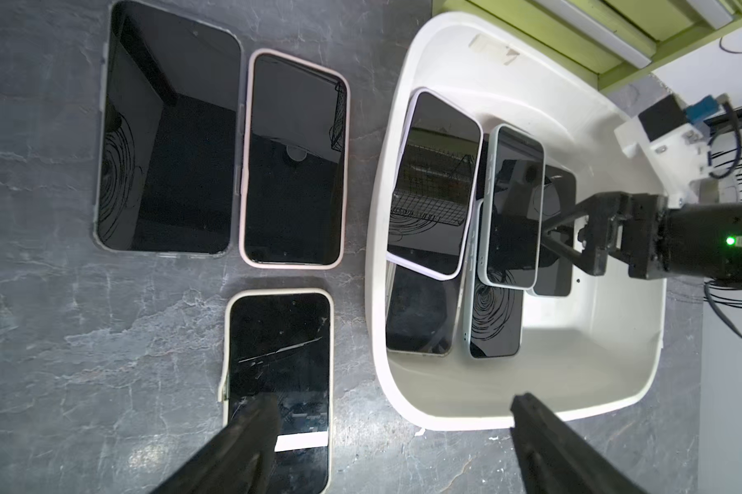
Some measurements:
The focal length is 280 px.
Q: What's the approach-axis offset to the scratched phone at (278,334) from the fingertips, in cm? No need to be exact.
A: Only counting the approach direction, the scratched phone at (278,334) is forward of the fingertip plane by 9 centimeters.
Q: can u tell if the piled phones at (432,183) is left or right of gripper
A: The piled phones at (432,183) lies to the gripper's right.
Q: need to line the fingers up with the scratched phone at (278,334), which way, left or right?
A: From the hand's current position, the scratched phone at (278,334) is to the left.
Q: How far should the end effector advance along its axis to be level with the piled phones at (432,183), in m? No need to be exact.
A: Depth-wise, along the approach, the piled phones at (432,183) lies in front of the fingers by 0.17 meters.
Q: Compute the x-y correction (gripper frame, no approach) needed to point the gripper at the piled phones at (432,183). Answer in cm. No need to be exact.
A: In the tool frame, pointing the fingers straight at the piled phones at (432,183) calls for a shift of 3 centimeters right and 3 centimeters up.
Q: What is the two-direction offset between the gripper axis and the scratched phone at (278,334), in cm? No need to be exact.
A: To line the gripper up with the scratched phone at (278,334) in its own frame, it should move 8 centimeters left and 6 centimeters down.
